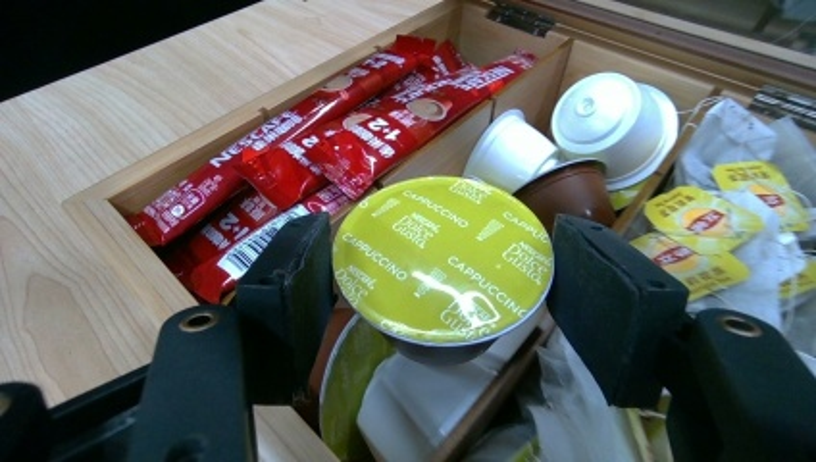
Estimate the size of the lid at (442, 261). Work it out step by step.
Physical size ≈ 4.5 cm
Edges: (333, 261), (553, 261)
Size in the image = 553 - 333 = 220 px
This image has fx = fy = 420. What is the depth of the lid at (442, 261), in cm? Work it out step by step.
Distance = focal length · physical size / size in the image = 420 · 4.5 / 220 = 8.6 cm
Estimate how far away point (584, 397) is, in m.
0.09
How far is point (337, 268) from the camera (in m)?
0.09
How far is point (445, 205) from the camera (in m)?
0.10
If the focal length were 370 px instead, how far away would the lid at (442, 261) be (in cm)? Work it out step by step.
Distance = focal length · physical size / size in the image = 370 · 4.5 / 220 = 7.6 cm
